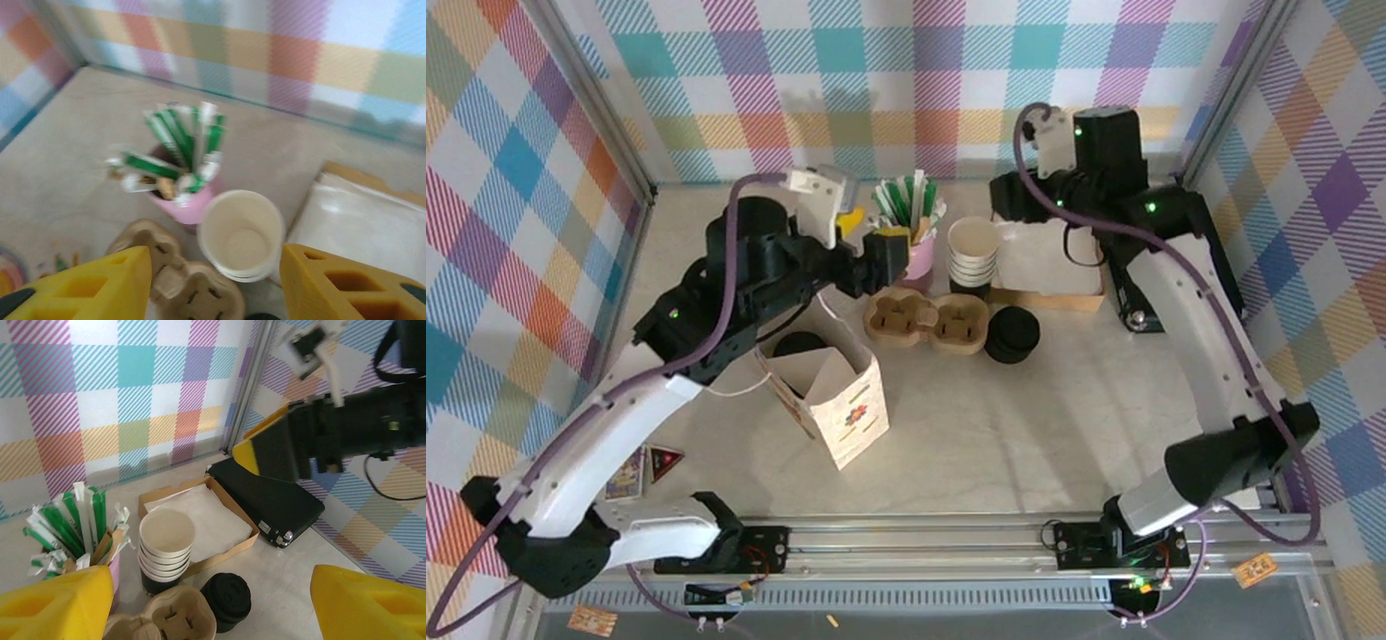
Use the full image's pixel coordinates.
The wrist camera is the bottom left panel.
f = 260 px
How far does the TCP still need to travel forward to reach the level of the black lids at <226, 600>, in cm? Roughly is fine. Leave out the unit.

24

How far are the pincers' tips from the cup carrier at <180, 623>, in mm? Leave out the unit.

408

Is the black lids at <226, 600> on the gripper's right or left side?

right

